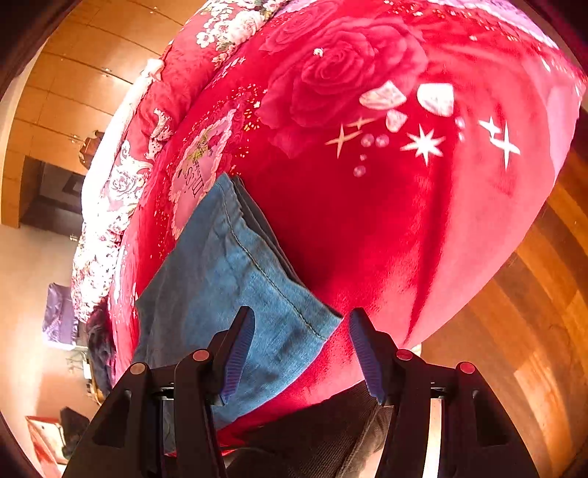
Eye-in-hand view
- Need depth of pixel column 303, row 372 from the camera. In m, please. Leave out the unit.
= 0.155
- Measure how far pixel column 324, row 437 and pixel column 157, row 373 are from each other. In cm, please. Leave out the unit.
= 15.6
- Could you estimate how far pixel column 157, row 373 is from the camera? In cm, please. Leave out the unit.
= 6.6
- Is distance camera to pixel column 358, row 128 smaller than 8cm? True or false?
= False
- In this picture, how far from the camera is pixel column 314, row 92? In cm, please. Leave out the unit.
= 20.6
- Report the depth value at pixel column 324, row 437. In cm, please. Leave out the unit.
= 14.5
